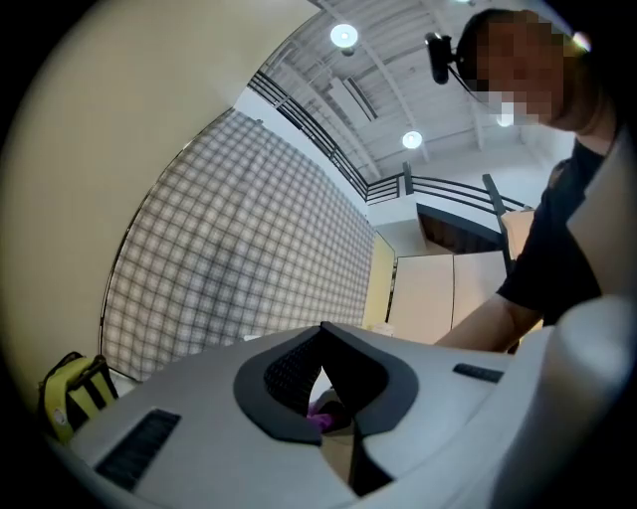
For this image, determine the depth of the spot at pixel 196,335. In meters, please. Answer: 0.557 m.
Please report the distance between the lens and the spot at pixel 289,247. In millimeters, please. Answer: 947 mm.
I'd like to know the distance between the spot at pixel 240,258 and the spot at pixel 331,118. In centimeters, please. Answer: 481.9 cm.
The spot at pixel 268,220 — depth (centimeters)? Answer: 86.6 cm.
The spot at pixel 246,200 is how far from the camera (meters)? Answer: 0.791 m.
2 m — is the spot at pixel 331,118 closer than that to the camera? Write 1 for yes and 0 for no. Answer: 0
